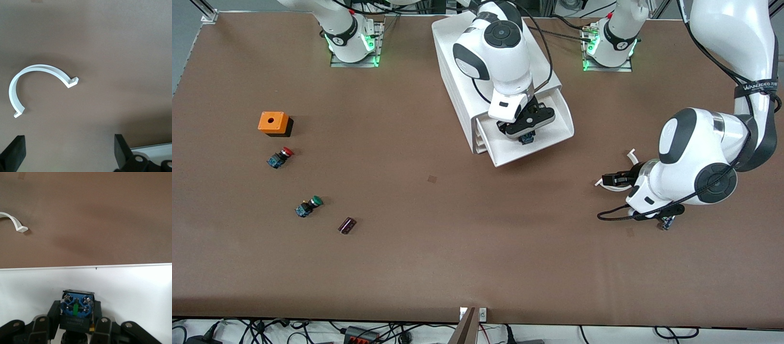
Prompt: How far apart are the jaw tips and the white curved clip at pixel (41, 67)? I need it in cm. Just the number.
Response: 20.8

